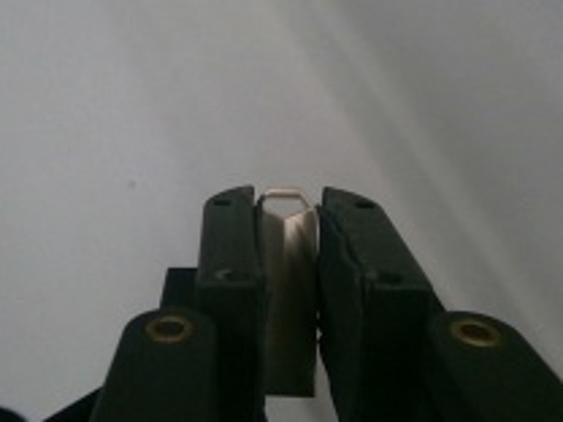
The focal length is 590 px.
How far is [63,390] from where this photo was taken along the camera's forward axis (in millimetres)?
126

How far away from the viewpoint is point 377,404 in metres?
0.074

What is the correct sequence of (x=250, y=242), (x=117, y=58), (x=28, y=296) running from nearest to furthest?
(x=250, y=242) → (x=28, y=296) → (x=117, y=58)

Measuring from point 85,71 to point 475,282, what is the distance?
113mm

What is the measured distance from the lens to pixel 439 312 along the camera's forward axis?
75mm

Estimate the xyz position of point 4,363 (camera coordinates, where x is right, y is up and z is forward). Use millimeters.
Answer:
(-62, -34, 127)

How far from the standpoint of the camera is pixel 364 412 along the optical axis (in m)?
0.074

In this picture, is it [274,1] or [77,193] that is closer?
[77,193]

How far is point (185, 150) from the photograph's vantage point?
0.149m

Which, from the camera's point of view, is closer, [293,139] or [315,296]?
[315,296]

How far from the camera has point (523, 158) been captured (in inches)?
6.03

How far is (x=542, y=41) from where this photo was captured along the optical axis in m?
0.167

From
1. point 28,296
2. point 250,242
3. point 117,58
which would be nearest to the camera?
point 250,242

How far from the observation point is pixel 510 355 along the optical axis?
0.217 feet

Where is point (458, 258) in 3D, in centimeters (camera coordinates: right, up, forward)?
(4.1, -1.1, 14.3)

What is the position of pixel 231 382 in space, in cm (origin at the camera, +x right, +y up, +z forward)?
(-0.6, -2.1, 7.3)

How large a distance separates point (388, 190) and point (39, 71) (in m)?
0.098

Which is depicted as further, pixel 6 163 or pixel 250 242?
pixel 6 163

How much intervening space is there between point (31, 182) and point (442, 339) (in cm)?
11.2

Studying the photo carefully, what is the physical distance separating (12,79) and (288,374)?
0.379ft

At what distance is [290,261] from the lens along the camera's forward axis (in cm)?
9.1

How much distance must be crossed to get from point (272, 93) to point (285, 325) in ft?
0.271

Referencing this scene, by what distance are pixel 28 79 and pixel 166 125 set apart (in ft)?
0.135
